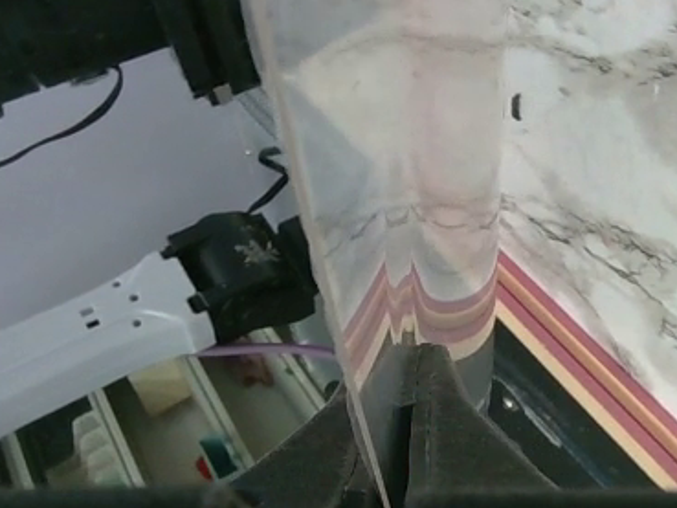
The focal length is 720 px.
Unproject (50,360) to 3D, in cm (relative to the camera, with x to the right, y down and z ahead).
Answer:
(-17.8, 6.7, 47.6)

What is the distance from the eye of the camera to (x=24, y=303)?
2.712 ft

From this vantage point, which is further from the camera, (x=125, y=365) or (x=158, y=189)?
(x=158, y=189)

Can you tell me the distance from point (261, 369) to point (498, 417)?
8.177 ft

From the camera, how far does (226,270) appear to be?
1.677 ft

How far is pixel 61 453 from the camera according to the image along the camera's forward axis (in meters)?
2.767

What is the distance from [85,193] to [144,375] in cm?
218.2

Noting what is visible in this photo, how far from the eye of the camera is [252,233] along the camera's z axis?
0.533 metres

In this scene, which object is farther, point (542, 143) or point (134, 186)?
point (134, 186)

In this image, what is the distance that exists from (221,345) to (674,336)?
1.059 feet

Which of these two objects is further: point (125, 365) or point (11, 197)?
point (11, 197)

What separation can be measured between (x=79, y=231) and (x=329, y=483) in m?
0.781

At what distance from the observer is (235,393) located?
9.464 ft

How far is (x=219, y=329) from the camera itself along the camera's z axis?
51.2cm

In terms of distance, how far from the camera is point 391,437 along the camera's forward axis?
3.60 inches

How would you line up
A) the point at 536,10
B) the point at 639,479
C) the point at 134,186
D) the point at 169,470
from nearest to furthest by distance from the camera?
1. the point at 536,10
2. the point at 639,479
3. the point at 134,186
4. the point at 169,470

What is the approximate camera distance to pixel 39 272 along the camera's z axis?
810 millimetres

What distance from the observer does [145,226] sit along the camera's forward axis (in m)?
0.844

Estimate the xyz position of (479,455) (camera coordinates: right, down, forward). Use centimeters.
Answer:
(1.6, 2.4, 8.2)

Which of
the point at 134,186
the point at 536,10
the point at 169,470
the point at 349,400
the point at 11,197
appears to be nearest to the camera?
the point at 349,400

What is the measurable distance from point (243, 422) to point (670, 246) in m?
2.642

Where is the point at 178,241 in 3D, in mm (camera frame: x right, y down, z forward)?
(-109, -9, 522)

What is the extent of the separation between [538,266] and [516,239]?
20mm
